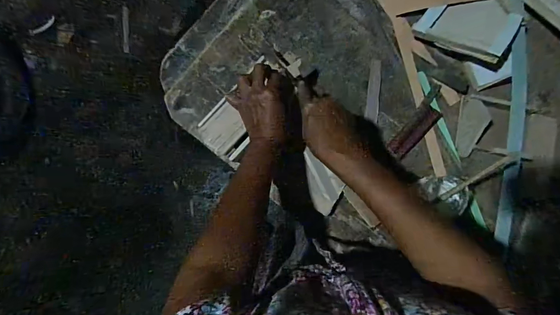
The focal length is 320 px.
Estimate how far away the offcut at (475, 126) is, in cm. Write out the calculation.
Edge pixels: (473, 97), (464, 158)
True span: about 10.2 cm
Apparent span = sqrt((473 - 464)^2 + (158 - 97)^2) = 62 px
Depth = focal length * true span / apparent span = 320 * 10.2 / 62 = 52.6 cm
